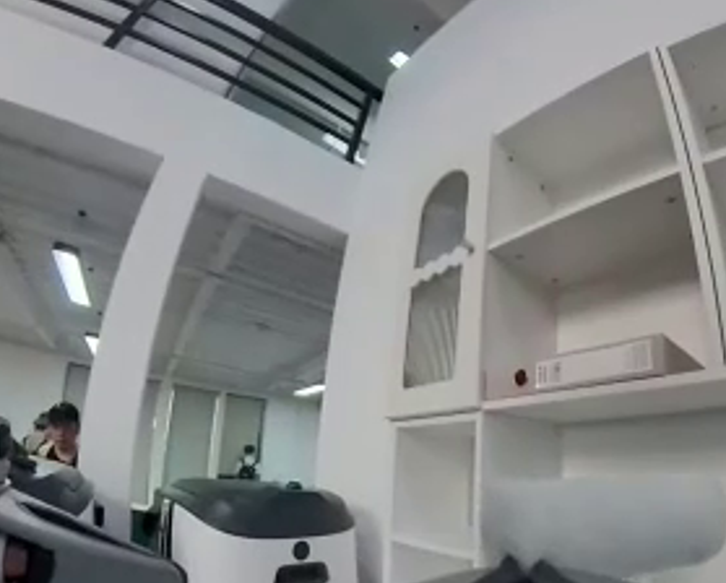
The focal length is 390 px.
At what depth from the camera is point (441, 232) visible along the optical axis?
93.8 centimetres

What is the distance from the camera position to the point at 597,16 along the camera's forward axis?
115.4 centimetres

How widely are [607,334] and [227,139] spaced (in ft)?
6.639

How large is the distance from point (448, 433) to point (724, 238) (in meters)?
0.699

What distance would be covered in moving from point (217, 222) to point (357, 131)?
1.075m

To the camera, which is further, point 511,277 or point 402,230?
point 402,230

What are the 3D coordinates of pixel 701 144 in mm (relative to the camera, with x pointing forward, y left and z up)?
(483, -512, 279)

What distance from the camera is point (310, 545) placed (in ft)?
3.359

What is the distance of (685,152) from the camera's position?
0.457 metres

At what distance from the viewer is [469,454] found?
940 mm

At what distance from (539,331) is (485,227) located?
0.253 m

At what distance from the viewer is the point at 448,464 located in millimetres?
899

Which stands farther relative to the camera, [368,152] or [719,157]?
[368,152]

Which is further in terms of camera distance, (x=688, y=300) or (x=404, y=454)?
(x=404, y=454)

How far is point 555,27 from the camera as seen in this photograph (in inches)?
53.09

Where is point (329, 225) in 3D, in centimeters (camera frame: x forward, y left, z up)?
(229.5, 18.6, 35.7)

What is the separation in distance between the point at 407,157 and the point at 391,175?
13.2 cm

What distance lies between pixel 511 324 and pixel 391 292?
914 mm

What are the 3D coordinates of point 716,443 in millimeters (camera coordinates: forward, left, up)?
(439, -573, -241)

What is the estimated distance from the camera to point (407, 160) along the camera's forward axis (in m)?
2.000

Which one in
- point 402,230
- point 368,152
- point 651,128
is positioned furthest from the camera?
point 368,152

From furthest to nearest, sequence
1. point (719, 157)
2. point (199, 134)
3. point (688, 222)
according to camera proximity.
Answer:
point (199, 134) > point (688, 222) > point (719, 157)

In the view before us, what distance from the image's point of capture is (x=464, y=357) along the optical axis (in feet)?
2.317
